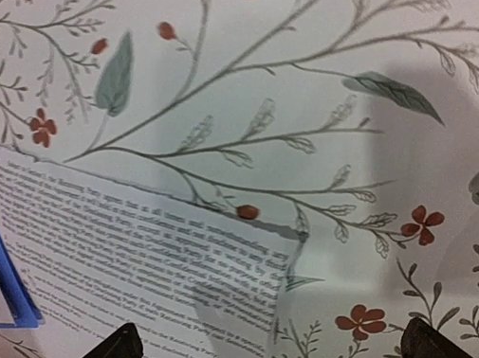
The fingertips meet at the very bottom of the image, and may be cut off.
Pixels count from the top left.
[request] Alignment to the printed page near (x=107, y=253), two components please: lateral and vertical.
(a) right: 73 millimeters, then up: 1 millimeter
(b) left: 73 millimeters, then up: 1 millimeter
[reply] (b)
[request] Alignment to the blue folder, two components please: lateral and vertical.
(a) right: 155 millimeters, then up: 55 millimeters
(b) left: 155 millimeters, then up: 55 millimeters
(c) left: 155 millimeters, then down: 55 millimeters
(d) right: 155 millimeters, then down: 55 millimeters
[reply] (c)
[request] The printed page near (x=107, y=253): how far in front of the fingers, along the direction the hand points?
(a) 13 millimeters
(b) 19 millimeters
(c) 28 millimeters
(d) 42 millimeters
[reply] (d)
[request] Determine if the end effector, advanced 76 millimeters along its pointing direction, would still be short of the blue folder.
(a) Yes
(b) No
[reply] (b)
